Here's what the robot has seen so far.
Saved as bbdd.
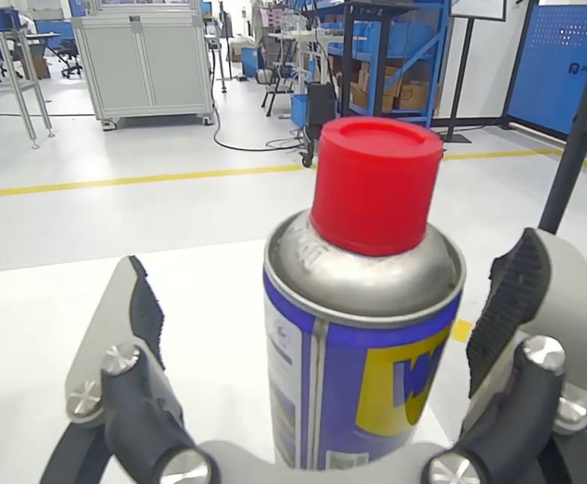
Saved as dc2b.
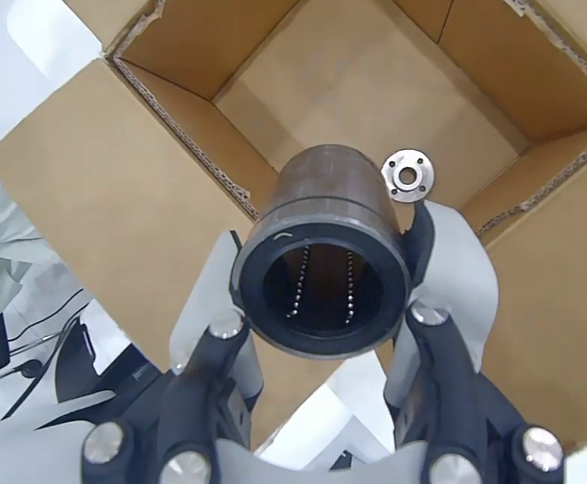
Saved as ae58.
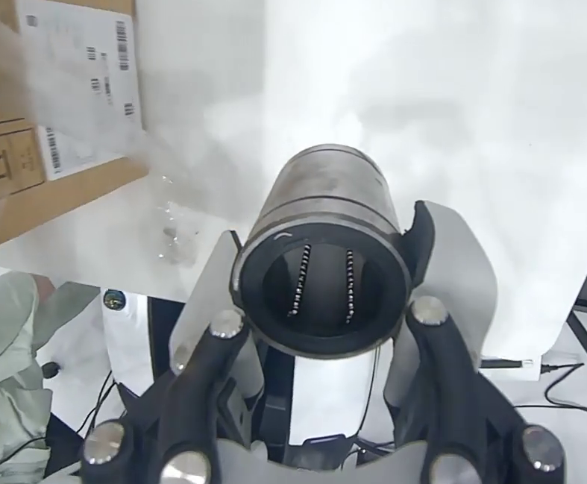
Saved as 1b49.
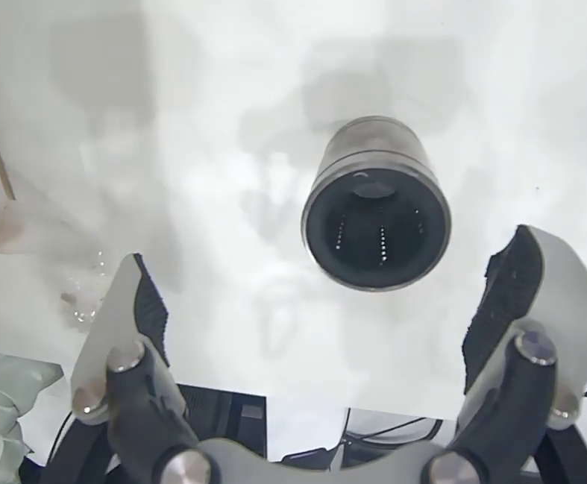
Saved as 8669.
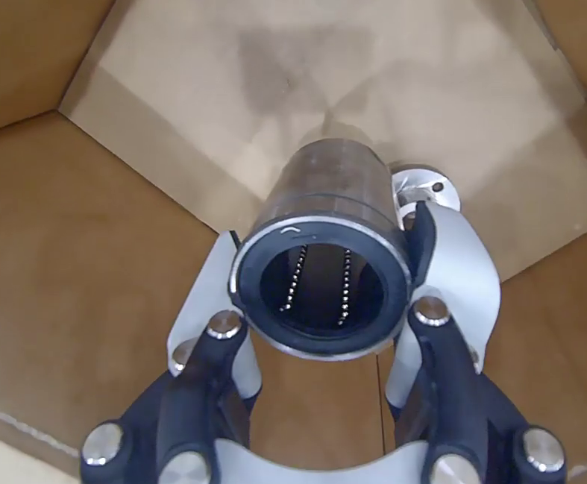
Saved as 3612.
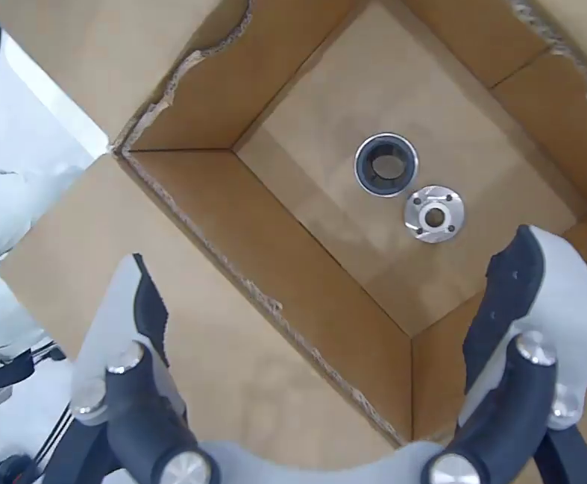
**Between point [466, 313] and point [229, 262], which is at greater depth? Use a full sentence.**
Looking at point [466, 313] and point [229, 262], the one further back is point [466, 313].

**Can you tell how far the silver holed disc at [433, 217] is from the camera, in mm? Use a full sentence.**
From the lens, the silver holed disc at [433, 217] is about 338 millimeters away.

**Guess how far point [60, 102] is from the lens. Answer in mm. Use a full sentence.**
Point [60, 102] has a depth from the camera of 441 millimeters.

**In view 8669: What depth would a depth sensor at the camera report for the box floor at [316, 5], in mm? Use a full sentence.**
In camera coordinates, the box floor at [316, 5] has a depth of 167 millimeters.

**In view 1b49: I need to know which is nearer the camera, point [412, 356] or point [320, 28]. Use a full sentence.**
Out of point [412, 356] and point [320, 28], closest to the camera is point [320, 28].

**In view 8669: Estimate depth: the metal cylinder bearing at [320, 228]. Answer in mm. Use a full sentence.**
As far as I can tell, the metal cylinder bearing at [320, 228] is 98 millimeters from the camera.

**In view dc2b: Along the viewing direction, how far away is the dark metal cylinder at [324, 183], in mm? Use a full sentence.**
The picture puts the dark metal cylinder at [324, 183] at a depth of 107 millimeters.

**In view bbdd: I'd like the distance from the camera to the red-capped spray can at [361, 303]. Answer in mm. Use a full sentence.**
The camera sees the red-capped spray can at [361, 303] at a depth of 93 millimeters.

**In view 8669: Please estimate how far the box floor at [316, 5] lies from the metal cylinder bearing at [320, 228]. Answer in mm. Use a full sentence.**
A string stretched from the box floor at [316, 5] to the metal cylinder bearing at [320, 228] would measure 131 millimeters.

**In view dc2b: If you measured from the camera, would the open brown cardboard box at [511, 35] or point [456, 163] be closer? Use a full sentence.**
Of point [456, 163] and the open brown cardboard box at [511, 35], the one nearer the lens is the open brown cardboard box at [511, 35].

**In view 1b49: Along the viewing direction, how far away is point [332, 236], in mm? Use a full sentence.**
Looking through the camera, point [332, 236] is about 133 millimeters away.

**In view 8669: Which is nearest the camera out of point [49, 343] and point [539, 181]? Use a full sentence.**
Checking point [49, 343] against point [539, 181], the one with less depth is point [49, 343].

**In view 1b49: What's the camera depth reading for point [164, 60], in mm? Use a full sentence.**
The distance between the camera and point [164, 60] comes out to 173 millimeters.

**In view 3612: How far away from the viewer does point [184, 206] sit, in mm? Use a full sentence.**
Point [184, 206] appears at a camera distance of 260 millimeters.

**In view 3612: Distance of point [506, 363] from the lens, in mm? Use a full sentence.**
In camera coordinates, point [506, 363] has a depth of 71 millimeters.

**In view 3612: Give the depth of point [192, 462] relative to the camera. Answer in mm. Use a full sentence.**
The distance from the camera to point [192, 462] is 59 millimeters.

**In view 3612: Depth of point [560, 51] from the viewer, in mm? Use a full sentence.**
Point [560, 51] has a depth from the camera of 155 millimeters.

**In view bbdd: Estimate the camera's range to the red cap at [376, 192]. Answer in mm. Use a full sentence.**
The red cap at [376, 192] appears at a camera distance of 87 millimeters.

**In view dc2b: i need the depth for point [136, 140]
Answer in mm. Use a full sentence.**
The distance between the camera and point [136, 140] comes out to 274 millimeters.

